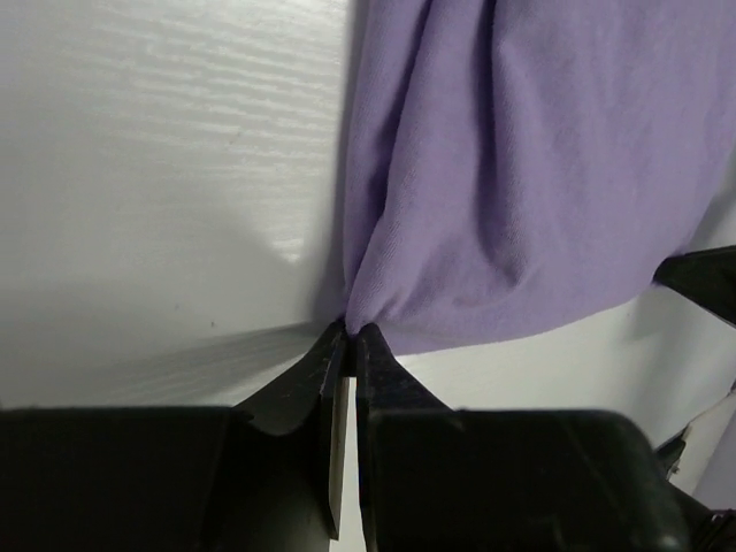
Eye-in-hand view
Q1. How far would I have to move to get from the spot at pixel 421,194 to the shirt at 518,173 in a straight line?
A1. About 41 mm.

Q2. Say the depth of the shirt at 518,173.
A2. Looks like 155 mm.

Q3. How much distance lies between the spot at pixel 322,115 and the spot at pixel 327,242, point to point?
A3. The distance is about 36 mm.

Q4. Estimate how far from the lens the spot at pixel 266,293 is.
A4. I'd say 127 mm.

Q5. Need the farther of the spot at pixel 327,242 and the spot at pixel 711,257 from the camera.
A5. The more distant is the spot at pixel 711,257.

Q6. Please compare the spot at pixel 636,74 and the spot at pixel 421,194 and say which is nearer to the camera.
A6. It's the spot at pixel 421,194.

